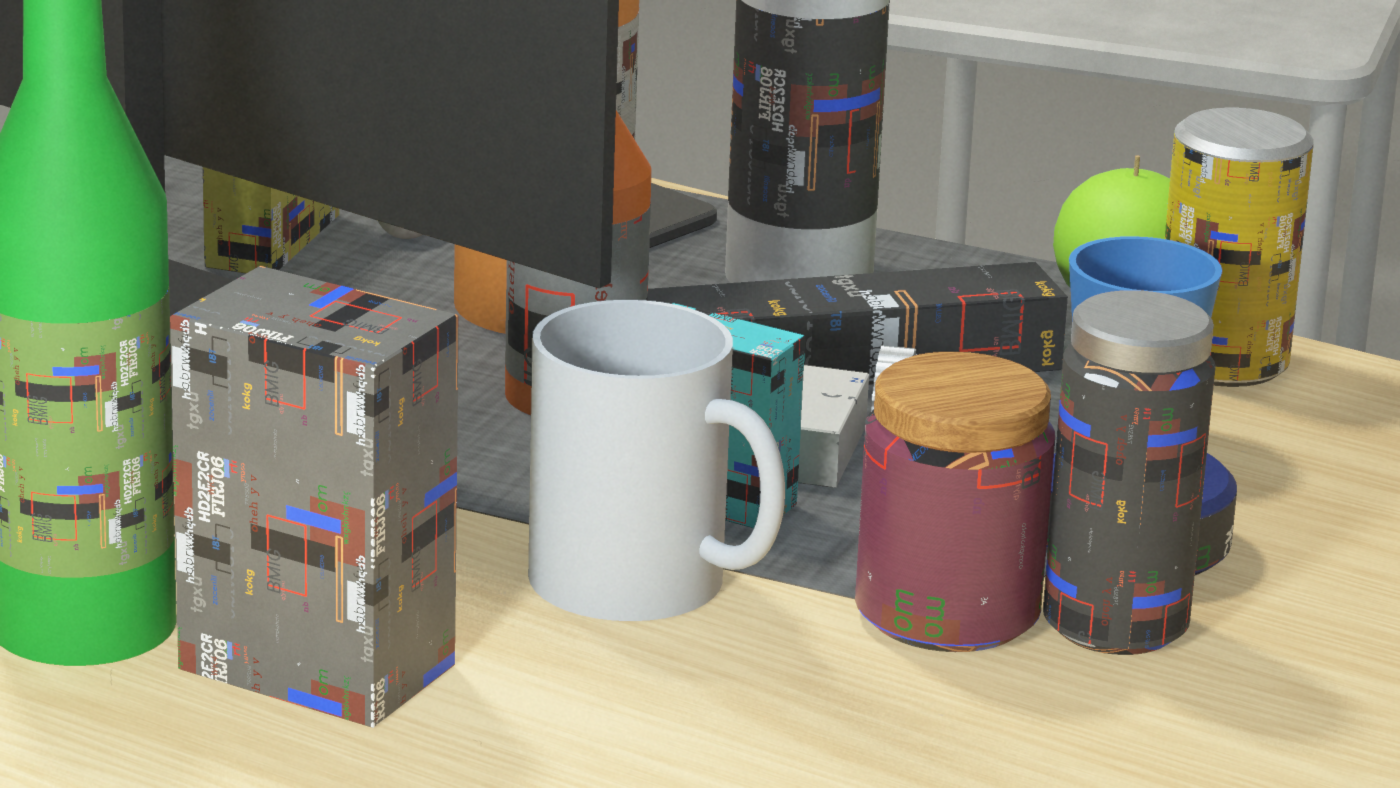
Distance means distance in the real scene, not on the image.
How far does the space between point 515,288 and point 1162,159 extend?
7.945 ft

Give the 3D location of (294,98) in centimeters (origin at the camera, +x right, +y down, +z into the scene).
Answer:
(-18.1, -13.2, 168.4)

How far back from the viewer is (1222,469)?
1.646 meters

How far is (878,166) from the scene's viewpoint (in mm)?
1894

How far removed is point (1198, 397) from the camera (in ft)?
4.977

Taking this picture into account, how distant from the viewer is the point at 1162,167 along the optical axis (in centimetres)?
405.9

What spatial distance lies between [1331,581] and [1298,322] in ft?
4.665

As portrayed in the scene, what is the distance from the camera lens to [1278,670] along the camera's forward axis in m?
1.553

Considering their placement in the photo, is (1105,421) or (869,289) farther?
(869,289)

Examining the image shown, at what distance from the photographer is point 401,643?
4.873 feet

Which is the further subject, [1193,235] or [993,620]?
[1193,235]

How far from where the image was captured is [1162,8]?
3.072 metres

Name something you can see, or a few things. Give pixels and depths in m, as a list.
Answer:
- jar [1129,471]: 1.520 m

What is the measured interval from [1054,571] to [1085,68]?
148.1 centimetres

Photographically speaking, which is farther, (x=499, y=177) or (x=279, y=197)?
(x=279, y=197)

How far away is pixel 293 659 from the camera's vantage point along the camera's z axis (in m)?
1.488

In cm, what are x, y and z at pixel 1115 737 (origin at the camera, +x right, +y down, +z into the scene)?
(16.5, 13.6, 149.6)

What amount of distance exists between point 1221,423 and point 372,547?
0.500 metres
